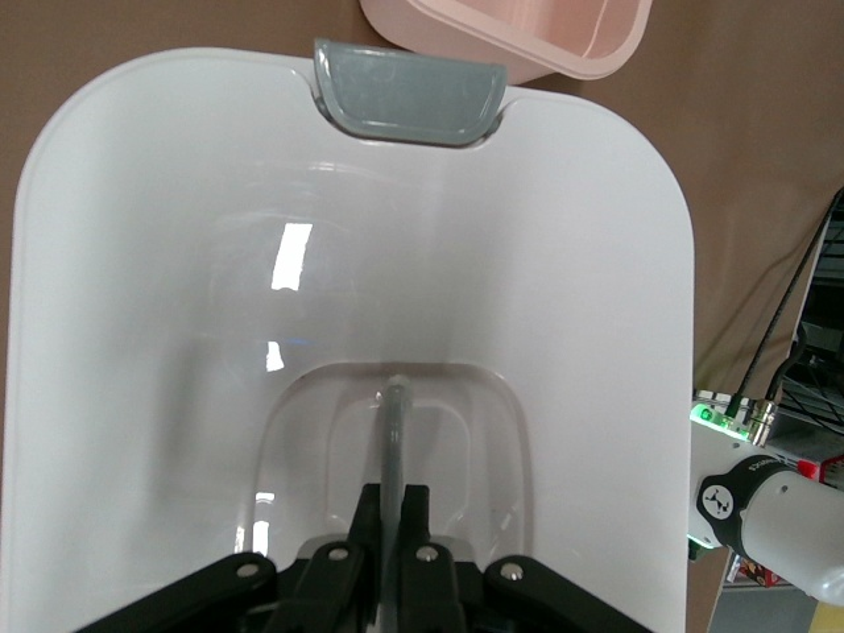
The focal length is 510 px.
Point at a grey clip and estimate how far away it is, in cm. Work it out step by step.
Position in the image: (383, 92)
Edges: (320, 85), (497, 111)
Size in the image = sqrt((497 - 320)**2 + (111 - 85)**2) = 179 px
Real size ~ 5.7 cm
Depth = focal length * real size / size in the image = 510 * 5.7 / 179 = 16.2 cm
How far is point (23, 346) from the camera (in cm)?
14.9
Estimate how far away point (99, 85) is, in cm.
14.6
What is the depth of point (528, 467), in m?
0.202
